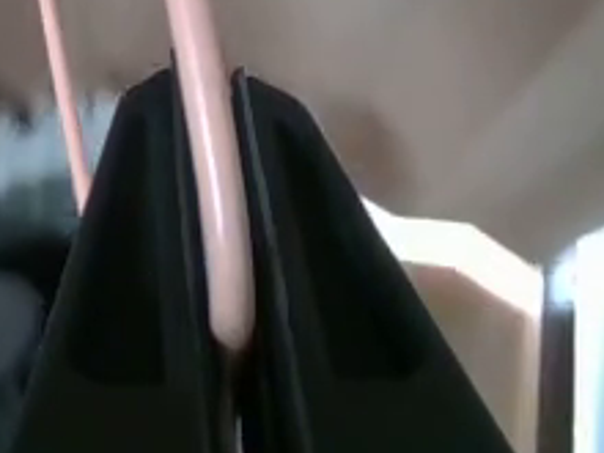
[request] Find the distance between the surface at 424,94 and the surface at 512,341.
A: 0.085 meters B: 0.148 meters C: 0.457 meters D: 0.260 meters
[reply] C
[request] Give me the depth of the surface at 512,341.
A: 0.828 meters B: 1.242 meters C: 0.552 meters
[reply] B
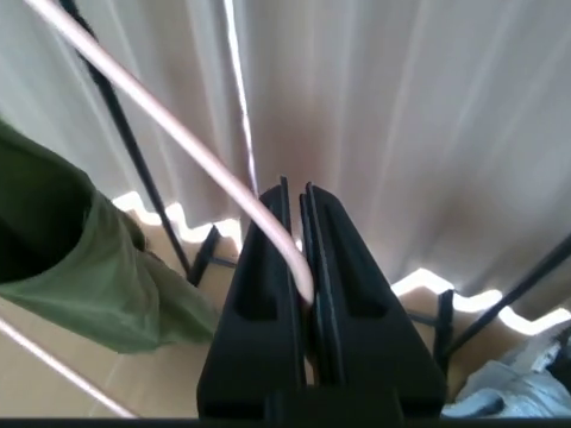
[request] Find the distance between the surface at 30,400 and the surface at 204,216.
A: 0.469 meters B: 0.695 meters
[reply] B
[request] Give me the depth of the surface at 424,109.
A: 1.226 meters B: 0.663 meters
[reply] B
